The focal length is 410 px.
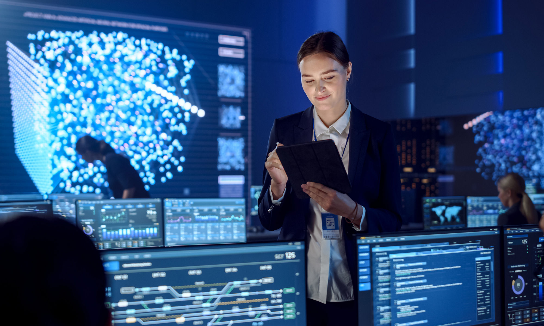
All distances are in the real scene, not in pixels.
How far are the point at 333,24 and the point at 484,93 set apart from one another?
88.8 inches

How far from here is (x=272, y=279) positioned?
3.50 ft

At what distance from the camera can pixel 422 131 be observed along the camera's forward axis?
475cm

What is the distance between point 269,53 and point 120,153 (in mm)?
2145

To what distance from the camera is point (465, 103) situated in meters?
4.25

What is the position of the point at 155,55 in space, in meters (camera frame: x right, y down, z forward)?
(-1.31, -1.21, 4.61)

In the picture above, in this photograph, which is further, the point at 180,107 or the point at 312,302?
the point at 180,107

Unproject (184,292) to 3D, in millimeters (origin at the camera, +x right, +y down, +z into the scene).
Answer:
(-214, 315, 1000)

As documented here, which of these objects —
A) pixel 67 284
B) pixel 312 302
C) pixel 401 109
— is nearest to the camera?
pixel 67 284

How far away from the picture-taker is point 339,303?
1.21 m

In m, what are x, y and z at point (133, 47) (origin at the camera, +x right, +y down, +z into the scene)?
(-1.53, -1.27, 4.53)

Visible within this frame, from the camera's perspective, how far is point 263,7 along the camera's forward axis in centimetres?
508

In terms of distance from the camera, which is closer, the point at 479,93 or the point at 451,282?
the point at 451,282

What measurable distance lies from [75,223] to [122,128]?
4188 mm

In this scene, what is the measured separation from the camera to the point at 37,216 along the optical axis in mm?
471

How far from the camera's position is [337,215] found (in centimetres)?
123

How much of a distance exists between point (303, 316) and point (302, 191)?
357mm

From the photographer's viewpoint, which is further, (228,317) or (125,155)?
(125,155)

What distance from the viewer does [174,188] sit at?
4.65m

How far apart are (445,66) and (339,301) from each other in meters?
3.87

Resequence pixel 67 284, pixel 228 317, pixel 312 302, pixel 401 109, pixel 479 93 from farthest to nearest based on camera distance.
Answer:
1. pixel 401 109
2. pixel 479 93
3. pixel 312 302
4. pixel 228 317
5. pixel 67 284

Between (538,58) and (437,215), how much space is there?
168 centimetres

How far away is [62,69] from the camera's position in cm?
423
